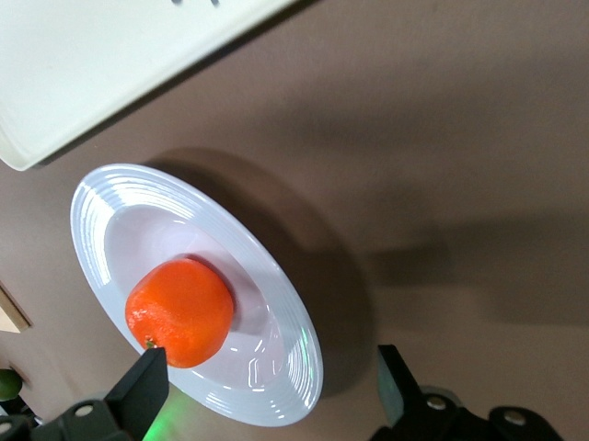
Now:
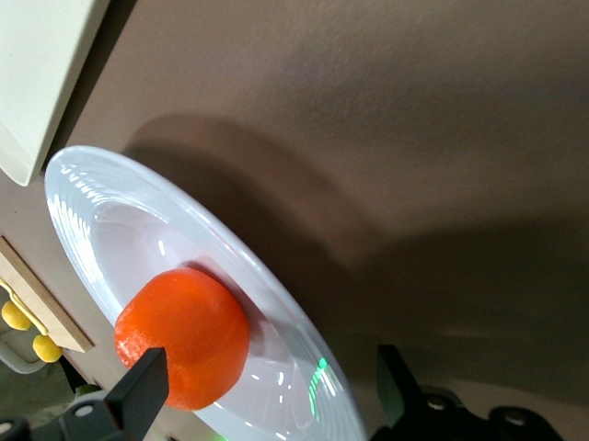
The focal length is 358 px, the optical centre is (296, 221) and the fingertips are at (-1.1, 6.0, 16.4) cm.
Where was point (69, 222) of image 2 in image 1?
[87, 227]
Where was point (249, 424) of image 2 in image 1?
[219, 385]
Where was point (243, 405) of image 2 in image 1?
[216, 370]
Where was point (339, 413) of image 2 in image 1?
[308, 368]
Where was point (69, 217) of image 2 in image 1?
[89, 222]
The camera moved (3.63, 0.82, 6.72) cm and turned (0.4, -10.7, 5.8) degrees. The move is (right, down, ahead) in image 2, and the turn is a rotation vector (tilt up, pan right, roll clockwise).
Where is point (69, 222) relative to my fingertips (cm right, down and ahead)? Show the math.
In image 1: (87, 227)
Lens distortion: small
With the camera's turn undone = (87, 227) rotated by (-0.4, 10.7, -5.8) degrees = (170, 245)
Shift in x = 170 - 69 = 101 px
Pixels from centre = 170 - 296 = -126 px
Depth = (focal length * move right - pixels from centre * move ahead) / shift = (358 * 3.63 - (-126) * 6.72) / 101 = (1299.54 - (-846.72)) / 101 = 2146.26 / 101 = 21.3 cm
Right of the camera ~ -13.7 cm
Down from the camera ~ 0.1 cm
From the fingertips = (right, down, depth) - fingertips = (-13.7, 0.1, 21.3) - (-1.1, 6.0, 16.4) = (-12.6, -5.9, 4.9) cm
Between the fingers? no
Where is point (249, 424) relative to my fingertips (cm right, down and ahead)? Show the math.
In image 1: (219, 385)
Lens distortion: small
With the camera's turn undone = (219, 385) rotated by (-0.4, 10.7, -5.8) degrees = (303, 389)
Shift in x = 303 - 249 = 54 px
Pixels from centre = 303 - 296 = 7 px
Depth = (focal length * move right - pixels from centre * move ahead) / shift = (358 * 3.63 - 7 * 6.72) / 54 = (1299.54 - 47.04) / 54 = 1252.5 / 54 = 23.2 cm
Right of the camera ~ -3.1 cm
Down from the camera ~ 13.4 cm
From the fingertips = (right, down, depth) - fingertips = (-3.1, 13.4, 23.2) - (-1.1, 6.0, 16.4) = (-2.0, 7.4, 6.8) cm
Between the fingers? no
